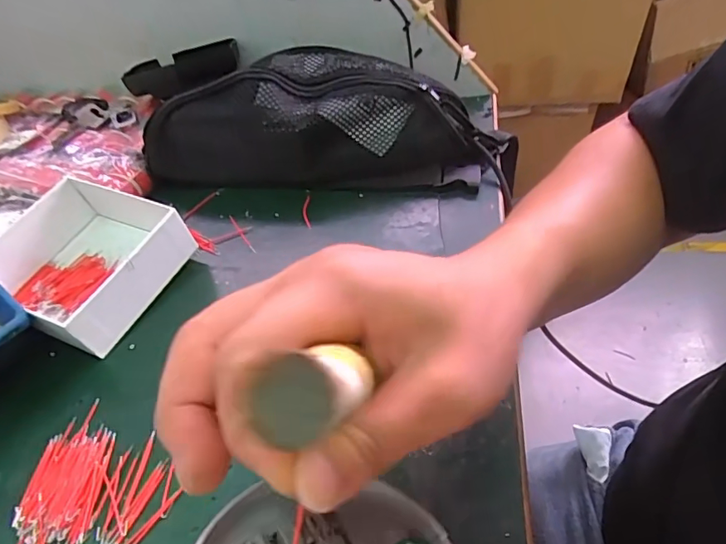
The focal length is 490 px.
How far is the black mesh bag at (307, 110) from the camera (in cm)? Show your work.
Edge pixels: (142, 132), (514, 137)
True span ≈ 32.9 cm
Apparent span = √((514 - 142)² + (137 - 132)²) = 372 px
Depth = focal length · true span / apparent span = 490 · 32.9 / 372 = 43.3 cm
